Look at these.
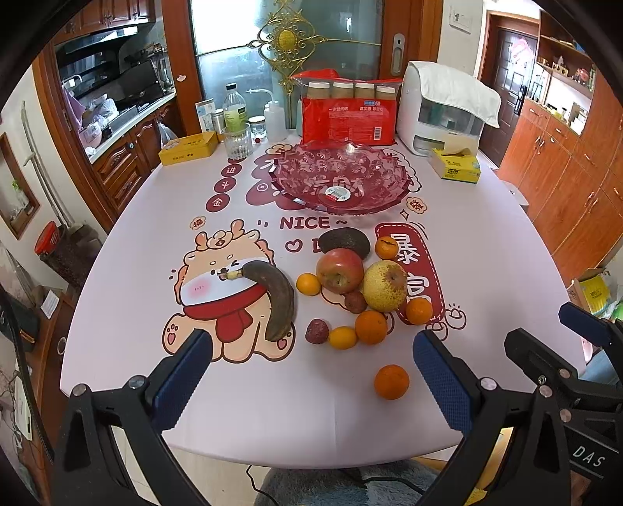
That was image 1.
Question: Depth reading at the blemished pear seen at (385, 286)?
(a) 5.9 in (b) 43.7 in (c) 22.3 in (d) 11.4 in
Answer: (d)

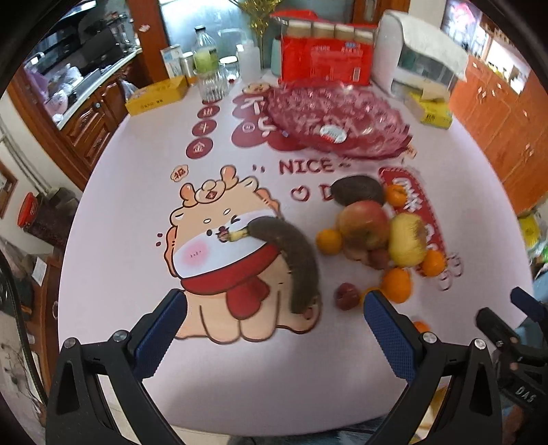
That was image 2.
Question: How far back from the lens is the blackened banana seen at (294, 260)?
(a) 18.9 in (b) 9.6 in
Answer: (b)

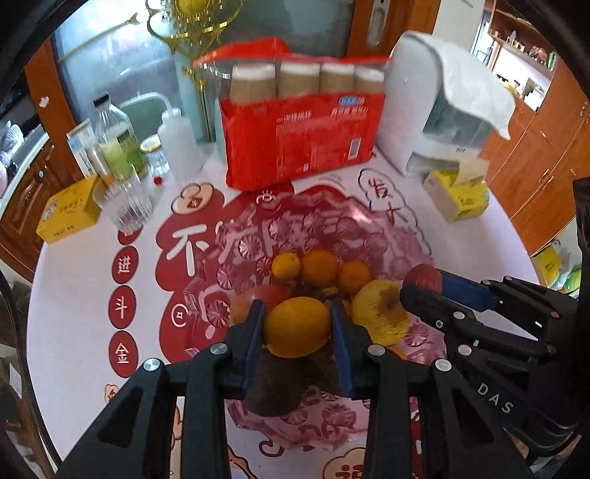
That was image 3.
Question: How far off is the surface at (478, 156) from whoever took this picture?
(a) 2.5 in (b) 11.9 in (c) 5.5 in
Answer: (b)

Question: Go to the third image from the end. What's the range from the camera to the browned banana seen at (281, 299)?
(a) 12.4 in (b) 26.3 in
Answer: (a)

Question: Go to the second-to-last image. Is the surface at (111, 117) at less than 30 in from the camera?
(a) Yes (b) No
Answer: (b)

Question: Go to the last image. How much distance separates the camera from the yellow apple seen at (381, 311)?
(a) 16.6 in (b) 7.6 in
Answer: (b)

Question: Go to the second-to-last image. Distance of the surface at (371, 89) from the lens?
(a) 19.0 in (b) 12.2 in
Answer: (a)

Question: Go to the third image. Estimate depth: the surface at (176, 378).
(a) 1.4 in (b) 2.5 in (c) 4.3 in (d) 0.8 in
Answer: (b)

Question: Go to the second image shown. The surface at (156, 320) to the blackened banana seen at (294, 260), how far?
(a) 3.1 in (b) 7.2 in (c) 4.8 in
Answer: (b)

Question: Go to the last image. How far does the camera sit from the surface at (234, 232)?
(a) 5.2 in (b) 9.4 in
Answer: (b)

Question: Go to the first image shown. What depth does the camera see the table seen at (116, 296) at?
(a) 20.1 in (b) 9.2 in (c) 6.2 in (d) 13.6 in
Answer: (d)

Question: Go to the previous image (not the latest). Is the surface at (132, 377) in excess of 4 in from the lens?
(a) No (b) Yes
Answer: (a)

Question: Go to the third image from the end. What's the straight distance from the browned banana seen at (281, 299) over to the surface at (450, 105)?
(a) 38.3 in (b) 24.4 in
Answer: (b)

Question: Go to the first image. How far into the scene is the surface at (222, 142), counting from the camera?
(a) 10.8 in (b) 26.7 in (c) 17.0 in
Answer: (b)

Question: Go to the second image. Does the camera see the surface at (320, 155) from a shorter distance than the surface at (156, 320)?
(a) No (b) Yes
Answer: (a)

